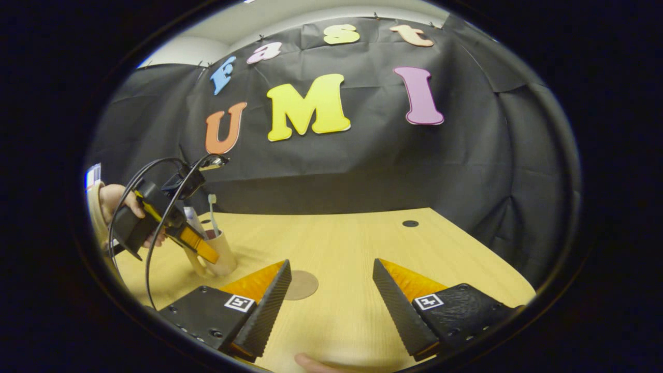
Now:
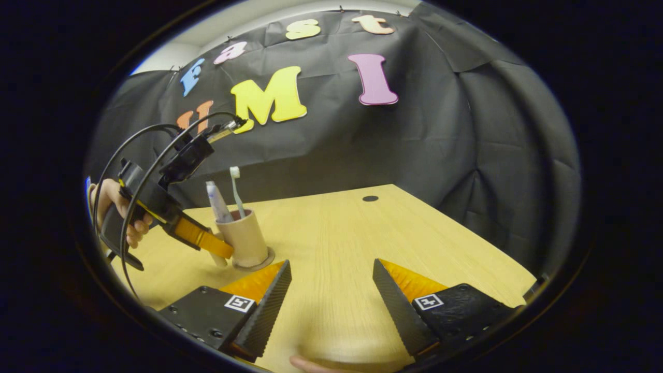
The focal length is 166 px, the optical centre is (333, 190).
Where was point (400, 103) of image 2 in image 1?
[445, 124]
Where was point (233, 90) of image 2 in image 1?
[269, 93]
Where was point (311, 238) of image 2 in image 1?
[355, 266]
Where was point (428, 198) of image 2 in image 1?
[463, 223]
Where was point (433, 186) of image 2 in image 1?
[470, 212]
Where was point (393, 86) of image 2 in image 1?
[439, 105]
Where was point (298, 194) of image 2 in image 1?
[334, 212]
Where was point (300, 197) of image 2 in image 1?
[336, 215]
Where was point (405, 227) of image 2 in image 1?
[448, 259]
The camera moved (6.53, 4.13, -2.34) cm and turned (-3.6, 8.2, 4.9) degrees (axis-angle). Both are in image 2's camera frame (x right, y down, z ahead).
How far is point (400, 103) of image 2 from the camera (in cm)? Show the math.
In image 1: (445, 124)
Lens distortion: too large to triangulate
Estimated depth: about 53.8 cm
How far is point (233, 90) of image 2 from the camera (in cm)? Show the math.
In image 1: (269, 93)
Lens distortion: too large to triangulate
Estimated depth: about 57.1 cm
